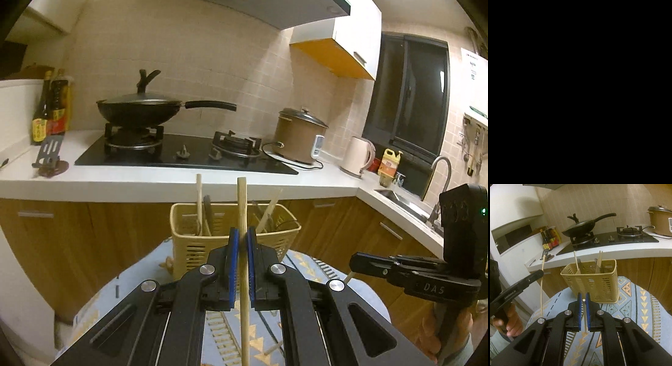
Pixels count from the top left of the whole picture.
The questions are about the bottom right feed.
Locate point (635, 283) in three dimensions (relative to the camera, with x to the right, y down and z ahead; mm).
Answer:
(351, 54, 475)

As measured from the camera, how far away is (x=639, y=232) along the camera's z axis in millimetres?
489

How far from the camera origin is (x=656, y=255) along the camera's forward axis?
308 millimetres

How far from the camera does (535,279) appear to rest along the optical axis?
0.167 meters

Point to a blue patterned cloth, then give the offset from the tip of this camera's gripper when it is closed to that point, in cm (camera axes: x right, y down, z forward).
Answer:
(632, 310), offset (17.0, 8.2, 10.6)

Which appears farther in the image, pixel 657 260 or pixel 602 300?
pixel 657 260

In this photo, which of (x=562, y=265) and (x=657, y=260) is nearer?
(x=657, y=260)

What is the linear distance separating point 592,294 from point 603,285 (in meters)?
0.071

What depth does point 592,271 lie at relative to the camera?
12.41 inches

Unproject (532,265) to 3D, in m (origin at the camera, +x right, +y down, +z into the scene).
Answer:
(-0.440, -0.086, 0.685)

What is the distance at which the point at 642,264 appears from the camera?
385 mm

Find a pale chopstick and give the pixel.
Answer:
(584, 316)

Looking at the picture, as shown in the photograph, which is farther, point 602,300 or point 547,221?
point 547,221

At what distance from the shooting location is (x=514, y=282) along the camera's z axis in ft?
1.921

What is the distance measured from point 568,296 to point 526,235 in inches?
46.03

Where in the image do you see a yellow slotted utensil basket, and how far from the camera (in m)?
[591, 285], 0.266 m

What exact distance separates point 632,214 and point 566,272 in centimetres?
90.9

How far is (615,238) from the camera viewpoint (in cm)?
52.5

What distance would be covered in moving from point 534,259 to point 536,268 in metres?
0.189

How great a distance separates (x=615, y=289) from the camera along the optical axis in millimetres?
252
